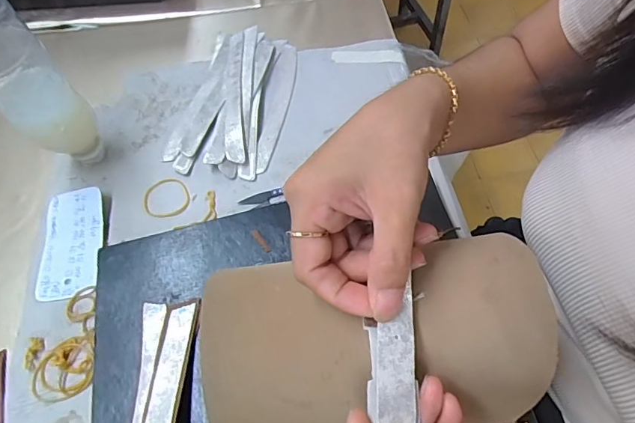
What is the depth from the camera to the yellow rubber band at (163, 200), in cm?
43.6
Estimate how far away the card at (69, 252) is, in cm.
40.4
